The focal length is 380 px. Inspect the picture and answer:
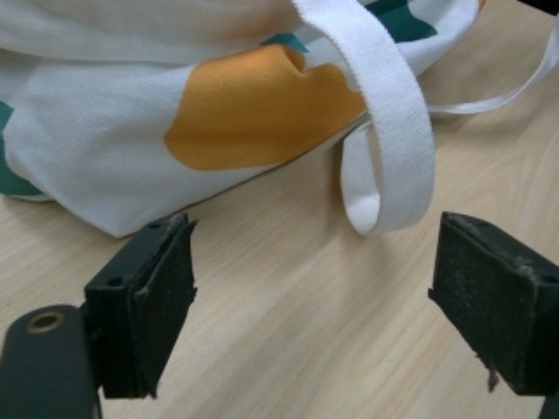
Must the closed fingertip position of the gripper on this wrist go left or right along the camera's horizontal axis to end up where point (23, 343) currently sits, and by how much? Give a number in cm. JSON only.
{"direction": "left", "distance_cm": 5.2}

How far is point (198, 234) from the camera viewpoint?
0.186 metres

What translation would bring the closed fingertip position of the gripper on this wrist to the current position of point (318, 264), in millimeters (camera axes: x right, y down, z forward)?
(8, 19, 71)

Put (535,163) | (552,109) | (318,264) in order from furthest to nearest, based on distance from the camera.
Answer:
(552,109), (535,163), (318,264)

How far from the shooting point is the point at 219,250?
182 mm

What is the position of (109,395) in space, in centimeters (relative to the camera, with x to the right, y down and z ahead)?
(-3.2, 3.5, 7.1)

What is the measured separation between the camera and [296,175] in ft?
0.727

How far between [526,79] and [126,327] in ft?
1.304

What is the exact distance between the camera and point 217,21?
133mm

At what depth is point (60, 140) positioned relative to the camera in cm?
14.3

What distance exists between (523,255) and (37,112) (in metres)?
0.162

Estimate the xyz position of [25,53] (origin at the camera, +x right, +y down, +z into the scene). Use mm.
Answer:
(-90, -55, 134)

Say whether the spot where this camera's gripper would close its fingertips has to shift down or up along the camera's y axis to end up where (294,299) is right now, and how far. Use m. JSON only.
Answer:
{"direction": "down", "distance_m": 0.033}

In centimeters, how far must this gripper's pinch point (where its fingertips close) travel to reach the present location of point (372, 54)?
6.1

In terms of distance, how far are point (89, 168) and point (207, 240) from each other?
61mm

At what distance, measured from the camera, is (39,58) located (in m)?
0.140

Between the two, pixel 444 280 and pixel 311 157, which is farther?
pixel 311 157

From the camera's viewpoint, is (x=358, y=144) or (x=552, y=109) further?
(x=552, y=109)

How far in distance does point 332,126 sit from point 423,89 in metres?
0.155

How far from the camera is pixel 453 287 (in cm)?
9.0

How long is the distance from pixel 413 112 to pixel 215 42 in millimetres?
75

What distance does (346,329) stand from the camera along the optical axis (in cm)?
16.6

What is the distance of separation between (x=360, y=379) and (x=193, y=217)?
10.8 cm

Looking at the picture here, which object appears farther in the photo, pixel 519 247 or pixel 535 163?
pixel 535 163

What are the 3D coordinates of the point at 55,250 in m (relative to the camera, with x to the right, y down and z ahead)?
(-0.100, 0.018, 0.170)

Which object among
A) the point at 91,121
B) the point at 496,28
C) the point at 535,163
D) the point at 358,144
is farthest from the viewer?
the point at 496,28

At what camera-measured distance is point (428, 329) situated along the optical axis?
171mm
